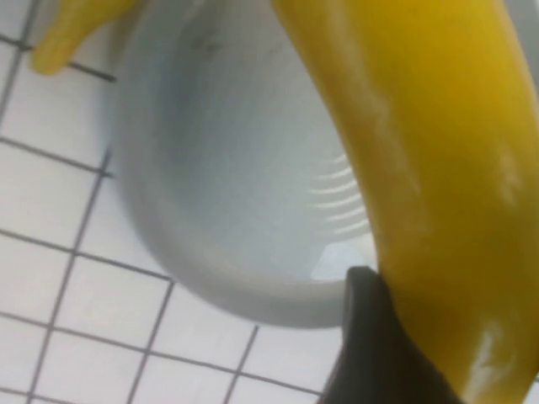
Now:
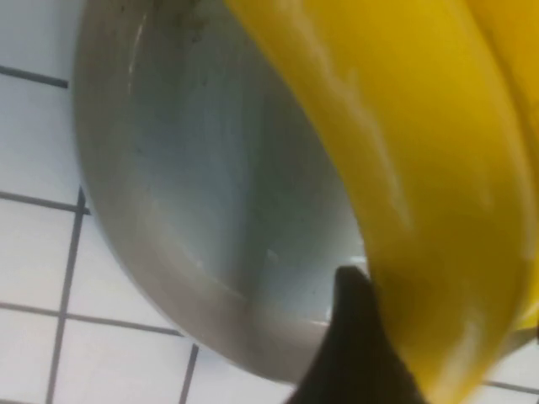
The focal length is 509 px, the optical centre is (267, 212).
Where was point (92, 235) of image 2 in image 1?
[108, 195]
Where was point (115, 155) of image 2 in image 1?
[134, 134]
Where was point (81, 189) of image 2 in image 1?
[103, 157]
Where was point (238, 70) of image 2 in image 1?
[234, 84]
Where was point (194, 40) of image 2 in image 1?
[204, 58]
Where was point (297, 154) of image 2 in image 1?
[270, 152]
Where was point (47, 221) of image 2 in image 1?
[74, 178]
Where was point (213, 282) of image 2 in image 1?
[194, 242]
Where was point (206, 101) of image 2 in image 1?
[207, 103]
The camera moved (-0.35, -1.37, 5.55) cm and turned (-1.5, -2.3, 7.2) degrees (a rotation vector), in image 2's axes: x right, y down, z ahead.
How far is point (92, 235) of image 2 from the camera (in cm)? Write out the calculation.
Same point in image 1: (108, 195)
Lens distortion: small
With the camera's turn undone = (108, 195) rotated by (1.5, 2.3, -7.2) degrees = (128, 201)
Disparity in x = 128 - 92 = 36 px
Pixels from centre = 128 - 267 = -139 px
Depth = (focal length * move right - pixels from centre * move ahead) / disparity = (509 * (-0.35) - (-139) * 5.55) / 36 = (-178.15 - (-771.45)) / 36 = 593.3 / 36 = 16.5 cm
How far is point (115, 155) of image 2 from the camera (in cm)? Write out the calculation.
Same point in image 1: (134, 134)
Lens distortion: small
With the camera's turn undone = (134, 134) rotated by (1.5, 2.3, -7.2) degrees = (146, 137)
Disparity in x = 146 - 115 = 31 px
Pixels from centre = 146 - 267 = -121 px
Depth = (focal length * move right - pixels from centre * move ahead) / disparity = (509 * (-0.35) - (-121) * 5.55) / 31 = (-178.15 - (-671.55)) / 31 = 493.4 / 31 = 15.9 cm
